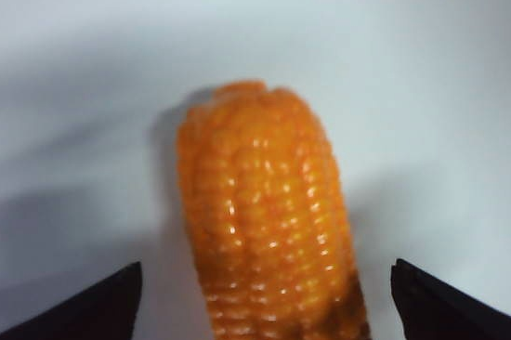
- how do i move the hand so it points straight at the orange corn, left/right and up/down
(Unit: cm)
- right: 0.1 centimeters / up: 0.8 centimeters
